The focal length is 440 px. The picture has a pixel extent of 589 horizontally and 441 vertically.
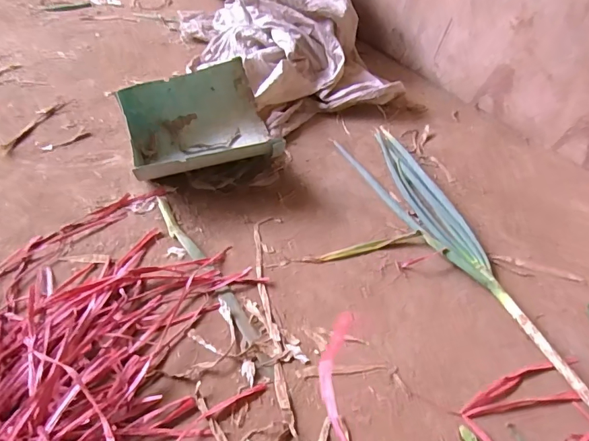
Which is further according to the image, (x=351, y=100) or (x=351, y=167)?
(x=351, y=100)

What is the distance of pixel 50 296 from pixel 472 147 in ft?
3.764

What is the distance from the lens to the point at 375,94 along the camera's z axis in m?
1.295

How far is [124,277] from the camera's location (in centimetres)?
88.3

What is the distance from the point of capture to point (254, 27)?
1386mm

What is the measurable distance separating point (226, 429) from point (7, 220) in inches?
26.57

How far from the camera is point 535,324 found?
2.980ft

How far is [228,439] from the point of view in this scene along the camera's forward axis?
705 mm

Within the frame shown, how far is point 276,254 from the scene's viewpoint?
95.8cm

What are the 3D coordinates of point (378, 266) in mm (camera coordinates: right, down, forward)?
(185, 101, 964)

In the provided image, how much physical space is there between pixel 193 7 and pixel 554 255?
1.540 meters

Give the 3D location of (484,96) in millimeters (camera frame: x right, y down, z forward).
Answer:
(603, -393, 1389)

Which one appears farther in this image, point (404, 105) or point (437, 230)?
point (404, 105)

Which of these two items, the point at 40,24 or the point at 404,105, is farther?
the point at 40,24

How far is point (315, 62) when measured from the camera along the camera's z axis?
1.361 m

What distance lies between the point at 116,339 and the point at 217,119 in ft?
2.145

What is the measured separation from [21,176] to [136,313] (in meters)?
0.506

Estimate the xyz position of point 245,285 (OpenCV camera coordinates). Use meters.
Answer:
(-0.101, 0.134, 0.902)

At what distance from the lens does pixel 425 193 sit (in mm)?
1104

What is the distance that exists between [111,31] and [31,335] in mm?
1200

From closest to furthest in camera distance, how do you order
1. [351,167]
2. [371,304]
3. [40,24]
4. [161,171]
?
1. [371,304]
2. [161,171]
3. [351,167]
4. [40,24]

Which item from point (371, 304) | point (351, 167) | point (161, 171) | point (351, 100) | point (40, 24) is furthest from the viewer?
point (40, 24)

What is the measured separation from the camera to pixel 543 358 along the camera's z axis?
2.731ft
